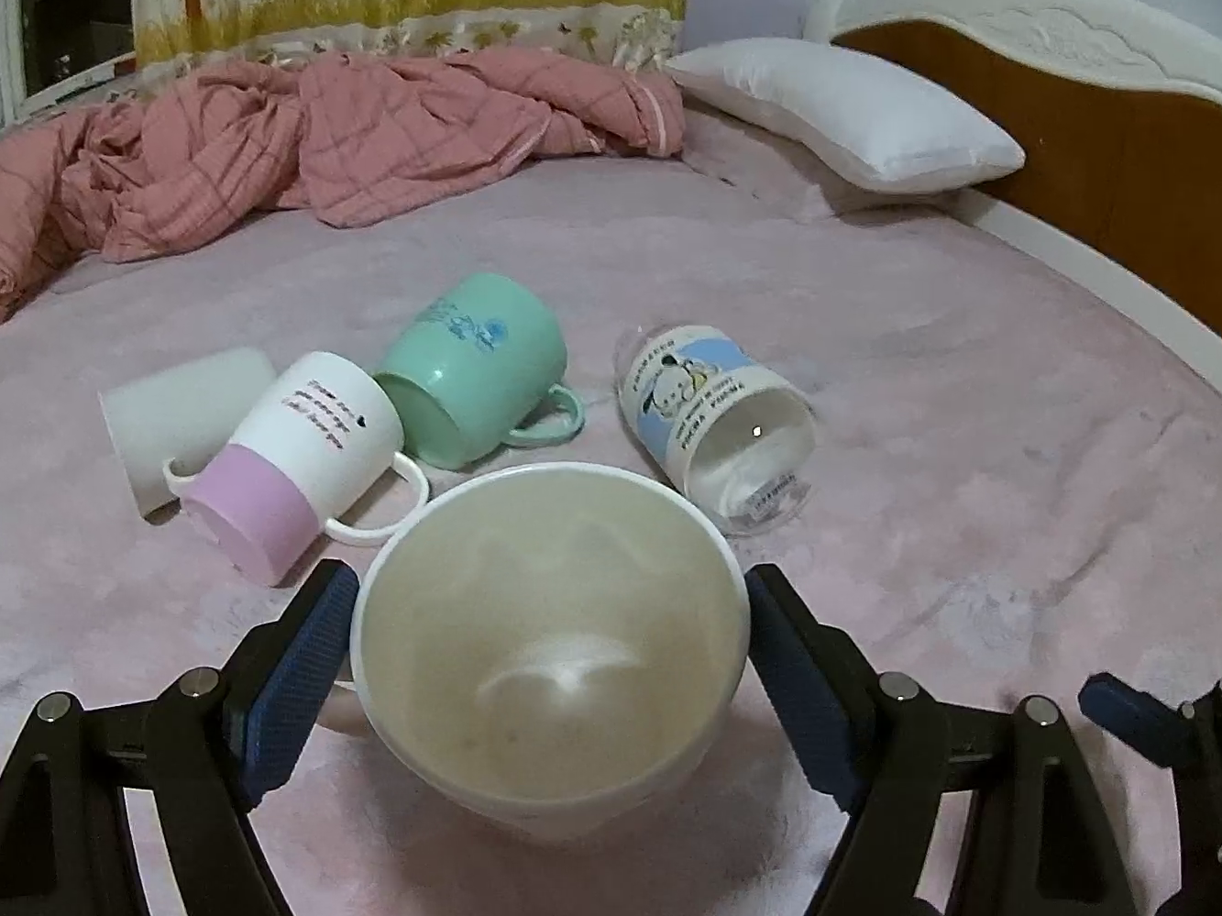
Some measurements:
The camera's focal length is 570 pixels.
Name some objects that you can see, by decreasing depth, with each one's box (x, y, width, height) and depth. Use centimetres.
1. white pillow: [666, 38, 359, 155], 60.2 cm
2. green mug: [375, 273, 210, 196], 28.8 cm
3. white mug: [100, 348, 177, 167], 26.4 cm
4. white mug: [165, 352, 264, 233], 25.2 cm
5. white mug: [319, 462, 431, 380], 14.7 cm

